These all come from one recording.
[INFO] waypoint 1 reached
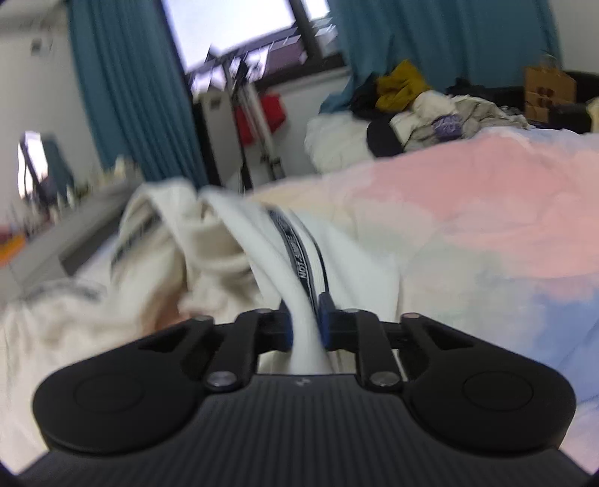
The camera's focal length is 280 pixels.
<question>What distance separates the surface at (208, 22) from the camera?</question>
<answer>Roughly 140.7 cm</answer>
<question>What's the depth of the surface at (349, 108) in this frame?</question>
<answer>Roughly 121.1 cm</answer>
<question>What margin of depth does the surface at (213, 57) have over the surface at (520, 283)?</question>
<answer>Roughly 89.1 cm</answer>
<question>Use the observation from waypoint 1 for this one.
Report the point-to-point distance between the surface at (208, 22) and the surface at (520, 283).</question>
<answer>Roughly 212.0 cm</answer>
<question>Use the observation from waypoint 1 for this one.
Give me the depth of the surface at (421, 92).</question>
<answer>Roughly 95.2 cm</answer>
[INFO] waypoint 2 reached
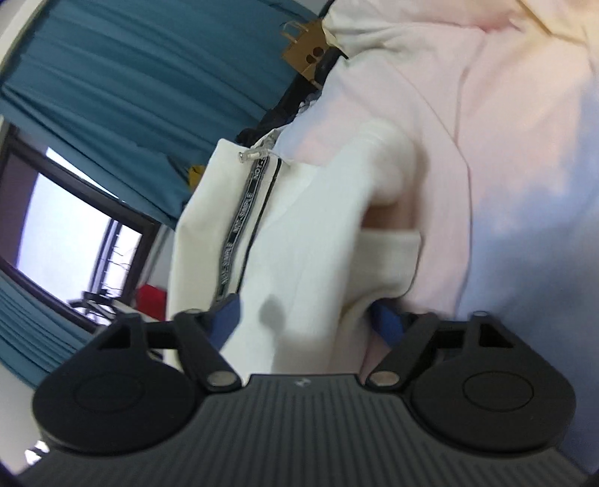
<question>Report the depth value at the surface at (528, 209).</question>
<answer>Roughly 9.8 cm</answer>
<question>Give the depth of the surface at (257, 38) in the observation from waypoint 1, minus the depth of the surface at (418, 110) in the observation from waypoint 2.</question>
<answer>128.3 cm</answer>
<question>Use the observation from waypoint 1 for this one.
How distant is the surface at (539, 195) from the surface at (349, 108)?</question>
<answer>Roughly 107.9 cm</answer>
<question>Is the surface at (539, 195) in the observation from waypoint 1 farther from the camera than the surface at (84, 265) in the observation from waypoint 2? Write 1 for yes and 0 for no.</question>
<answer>0</answer>
